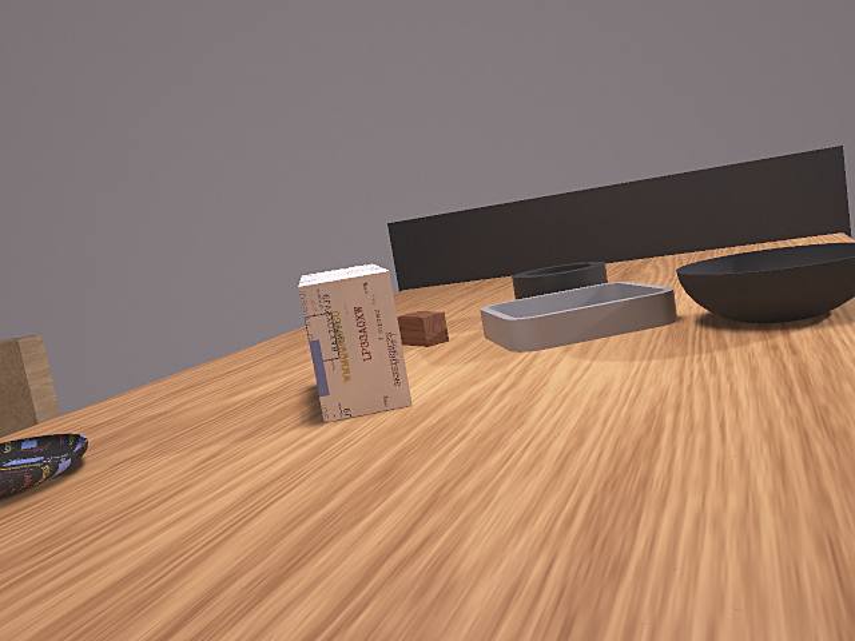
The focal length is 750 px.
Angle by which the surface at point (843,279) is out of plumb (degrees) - 25°
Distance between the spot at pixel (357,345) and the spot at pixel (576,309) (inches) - 9 in
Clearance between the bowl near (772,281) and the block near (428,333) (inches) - 10 in
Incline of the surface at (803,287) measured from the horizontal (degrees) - 64°
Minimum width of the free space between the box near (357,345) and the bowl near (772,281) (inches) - 10 in
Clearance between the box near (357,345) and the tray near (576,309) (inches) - 4 in
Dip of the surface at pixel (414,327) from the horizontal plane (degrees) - 90°
